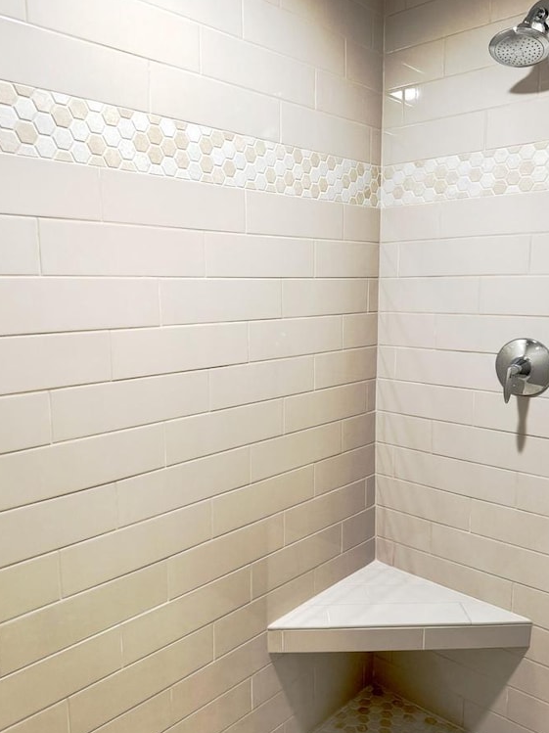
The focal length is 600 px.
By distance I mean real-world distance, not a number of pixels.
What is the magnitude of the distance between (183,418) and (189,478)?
5.7 inches

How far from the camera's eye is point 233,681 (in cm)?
157

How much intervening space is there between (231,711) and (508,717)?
0.82 meters

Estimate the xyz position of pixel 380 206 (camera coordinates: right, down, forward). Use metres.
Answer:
(0.33, -0.50, 1.87)

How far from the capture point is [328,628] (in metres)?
1.65

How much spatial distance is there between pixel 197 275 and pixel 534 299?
35.0 inches

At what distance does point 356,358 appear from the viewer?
1842 millimetres

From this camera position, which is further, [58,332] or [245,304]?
[245,304]

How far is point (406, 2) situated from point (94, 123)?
1.12 m

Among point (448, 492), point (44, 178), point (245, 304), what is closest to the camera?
point (44, 178)

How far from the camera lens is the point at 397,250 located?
184cm

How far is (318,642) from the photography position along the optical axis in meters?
1.65

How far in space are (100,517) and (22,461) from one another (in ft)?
0.71

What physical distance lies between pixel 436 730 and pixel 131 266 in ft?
5.45

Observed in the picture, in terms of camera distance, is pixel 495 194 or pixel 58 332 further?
pixel 495 194

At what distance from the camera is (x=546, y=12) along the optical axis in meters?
1.42

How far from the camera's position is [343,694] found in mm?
1947

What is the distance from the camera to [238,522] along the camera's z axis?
5.02ft

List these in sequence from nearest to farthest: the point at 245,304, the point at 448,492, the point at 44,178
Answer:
the point at 44,178 < the point at 245,304 < the point at 448,492

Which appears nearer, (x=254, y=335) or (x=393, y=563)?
(x=254, y=335)

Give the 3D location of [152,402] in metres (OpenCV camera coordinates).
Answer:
(-0.27, 0.08, 1.31)

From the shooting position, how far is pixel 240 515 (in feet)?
5.03

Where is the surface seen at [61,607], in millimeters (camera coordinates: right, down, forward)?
(-426, 480, 1194)
